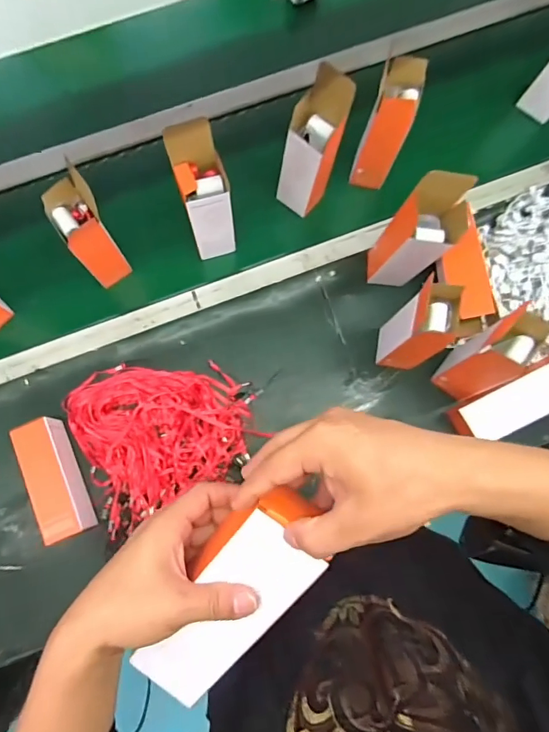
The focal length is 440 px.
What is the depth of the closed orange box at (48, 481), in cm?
67.5
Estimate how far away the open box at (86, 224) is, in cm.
68.3
